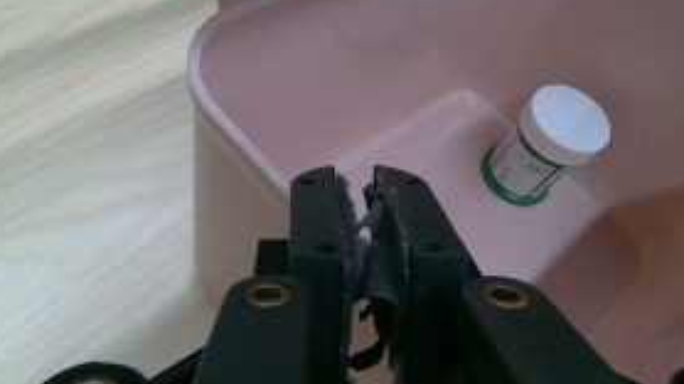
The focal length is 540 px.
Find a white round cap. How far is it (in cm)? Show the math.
Pixel: (564, 126)
Opposite edges: (533, 95), (594, 156)
Apparent size = √((594 - 533)² + (156 - 95)²) = 86 px
Physical size ≈ 3.9 cm
Depth = focal length · physical size / apparent size = 540 · 3.9 / 86 = 24.5 cm
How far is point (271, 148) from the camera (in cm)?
21.5
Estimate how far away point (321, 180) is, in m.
0.102
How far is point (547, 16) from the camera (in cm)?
26.9
